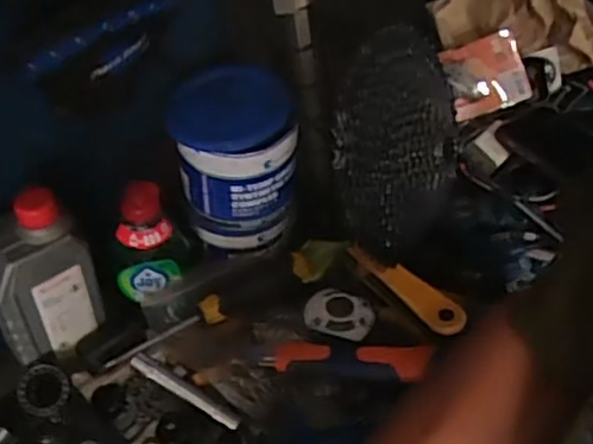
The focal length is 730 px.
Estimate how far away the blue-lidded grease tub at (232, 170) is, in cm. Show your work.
Opposite edges: (234, 65), (234, 252)
Real size ~ 16.1 cm
Size in the image = 252 - 65 = 187 px
Distance from the camera = focal length * real size / size in the image = 730 * 16.1 / 187 = 62.9 cm
